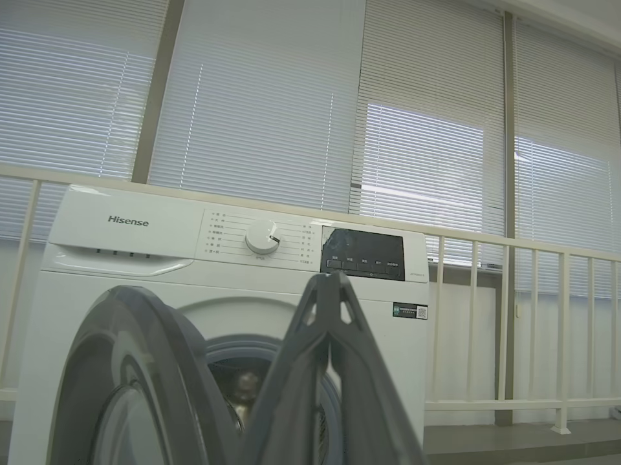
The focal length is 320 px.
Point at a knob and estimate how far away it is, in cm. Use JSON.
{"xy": [262, 233], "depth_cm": 47.8}
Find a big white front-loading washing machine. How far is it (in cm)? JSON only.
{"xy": [224, 259], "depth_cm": 46.5}
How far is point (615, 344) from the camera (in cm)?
149.4
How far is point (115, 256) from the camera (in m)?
0.43
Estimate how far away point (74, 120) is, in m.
1.19
